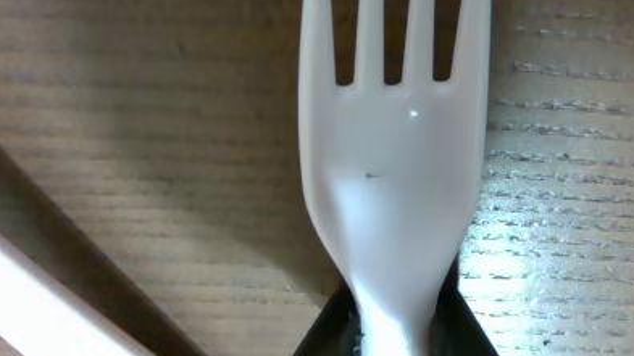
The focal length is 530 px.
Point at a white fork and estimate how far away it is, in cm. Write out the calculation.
Position in the image: (391, 137)
Endpoints: (300, 155), (482, 164)
Apparent size = sqrt((482 - 300)^2 + (164 - 155)^2) = 182 px
Real size ≈ 2.6 cm
Distance from the camera = focal length * real size / apparent size = 530 * 2.6 / 182 = 7.6 cm
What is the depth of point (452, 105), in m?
0.07
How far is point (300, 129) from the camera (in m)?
0.07
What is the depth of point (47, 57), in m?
0.07
